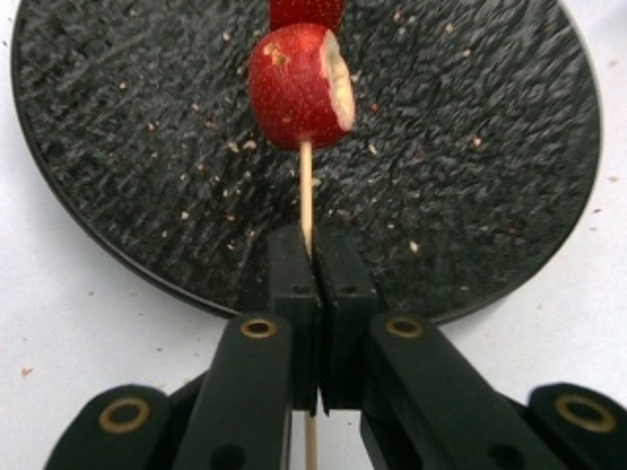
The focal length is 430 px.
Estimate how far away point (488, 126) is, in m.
0.159
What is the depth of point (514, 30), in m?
0.173
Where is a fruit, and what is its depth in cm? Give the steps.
Location: (298, 73)
Endpoints: (251, 96), (350, 78)
Span in the image = √((350 − 251)² + (96 − 78)²) = 101 px
True span ≈ 2.3 cm
Depth = focal length × true span / span in the image = 430 × 2.3 / 101 = 9.8 cm
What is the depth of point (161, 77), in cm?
15.2
